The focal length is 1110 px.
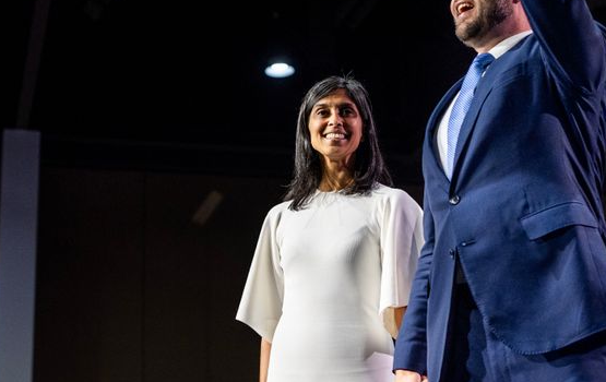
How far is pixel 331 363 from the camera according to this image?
2.21 meters

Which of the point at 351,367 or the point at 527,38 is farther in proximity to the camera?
the point at 351,367

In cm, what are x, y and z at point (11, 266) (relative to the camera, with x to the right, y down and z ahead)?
(-311, 82, 1213)

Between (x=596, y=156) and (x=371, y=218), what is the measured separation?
70cm

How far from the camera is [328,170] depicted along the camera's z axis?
2531 mm

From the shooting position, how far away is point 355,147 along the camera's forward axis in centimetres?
252

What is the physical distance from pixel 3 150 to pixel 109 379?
2.80m

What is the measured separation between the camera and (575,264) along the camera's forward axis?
1.54 m

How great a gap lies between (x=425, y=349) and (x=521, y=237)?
280 millimetres

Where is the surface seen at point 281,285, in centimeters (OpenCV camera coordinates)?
(-5, 21, 251)

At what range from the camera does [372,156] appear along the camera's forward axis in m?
2.54

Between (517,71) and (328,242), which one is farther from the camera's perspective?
(328,242)

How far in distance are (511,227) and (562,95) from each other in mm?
237

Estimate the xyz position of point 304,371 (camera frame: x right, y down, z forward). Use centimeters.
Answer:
(0, 36, 222)

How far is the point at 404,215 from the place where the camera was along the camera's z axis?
2350 millimetres

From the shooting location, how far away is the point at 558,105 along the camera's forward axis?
1708mm

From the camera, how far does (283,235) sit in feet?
8.05

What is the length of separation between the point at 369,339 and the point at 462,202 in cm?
60

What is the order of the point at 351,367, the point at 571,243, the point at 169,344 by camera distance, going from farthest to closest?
the point at 169,344
the point at 351,367
the point at 571,243

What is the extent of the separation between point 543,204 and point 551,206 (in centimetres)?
1

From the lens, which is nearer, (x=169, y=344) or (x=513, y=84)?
(x=513, y=84)

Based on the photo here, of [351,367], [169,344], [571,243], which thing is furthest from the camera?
[169,344]

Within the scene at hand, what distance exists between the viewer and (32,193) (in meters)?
12.3
